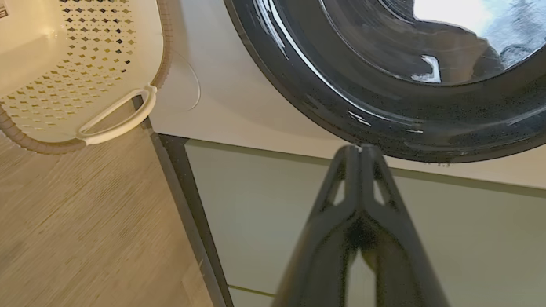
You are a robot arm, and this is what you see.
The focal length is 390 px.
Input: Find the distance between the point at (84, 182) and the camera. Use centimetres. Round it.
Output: Approximately 64 cm.
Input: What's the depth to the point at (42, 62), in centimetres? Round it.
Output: Roughly 52 cm from the viewpoint.
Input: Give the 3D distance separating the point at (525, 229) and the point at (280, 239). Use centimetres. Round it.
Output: Roughly 43 cm.
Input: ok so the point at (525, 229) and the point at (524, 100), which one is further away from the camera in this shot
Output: That's the point at (525, 229).
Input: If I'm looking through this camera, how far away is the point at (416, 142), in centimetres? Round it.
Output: Roughly 46 cm.
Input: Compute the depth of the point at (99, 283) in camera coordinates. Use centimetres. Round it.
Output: Maybe 71 cm.
